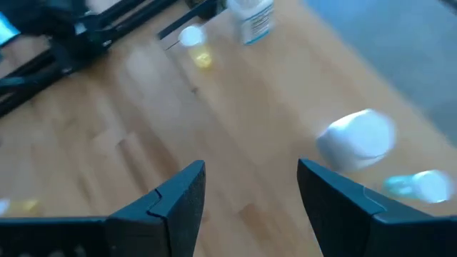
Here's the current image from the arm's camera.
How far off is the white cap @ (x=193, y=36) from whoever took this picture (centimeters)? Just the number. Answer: 26.7
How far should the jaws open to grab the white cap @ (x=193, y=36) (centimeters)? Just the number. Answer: 3.1
